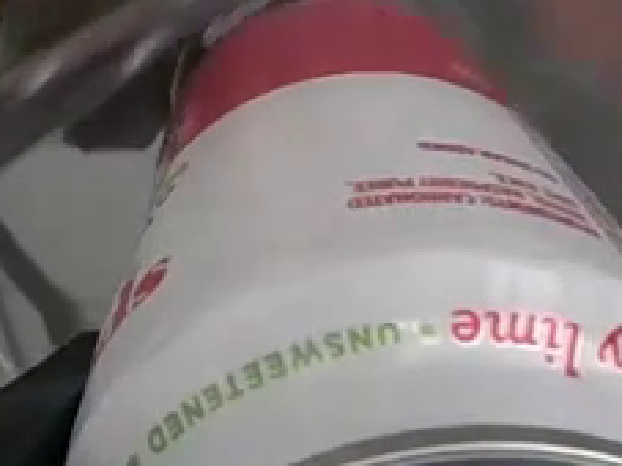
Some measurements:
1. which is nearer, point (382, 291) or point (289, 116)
point (382, 291)
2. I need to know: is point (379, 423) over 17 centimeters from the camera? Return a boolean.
false
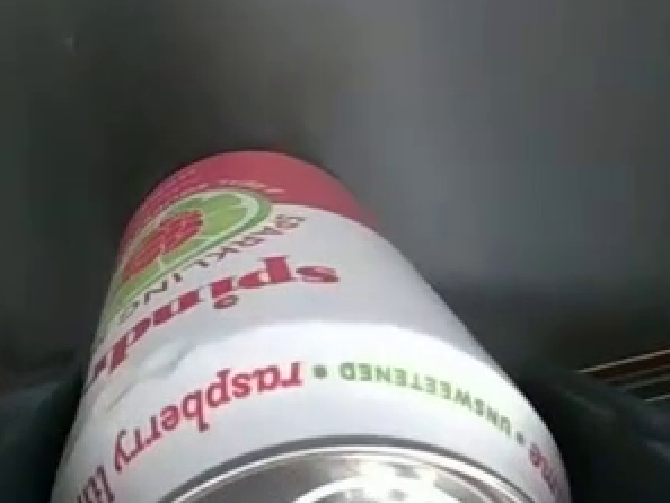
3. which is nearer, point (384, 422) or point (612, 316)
point (384, 422)
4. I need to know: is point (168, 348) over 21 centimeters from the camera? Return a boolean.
false
